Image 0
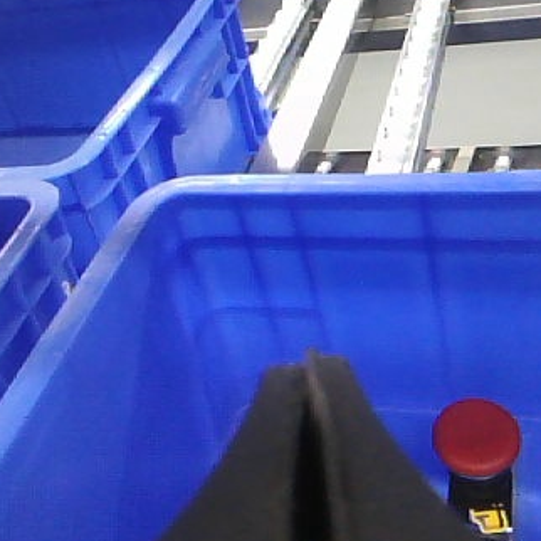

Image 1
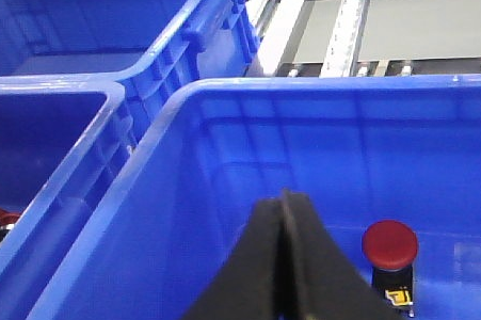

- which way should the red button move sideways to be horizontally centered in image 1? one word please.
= left
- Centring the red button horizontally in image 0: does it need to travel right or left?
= left
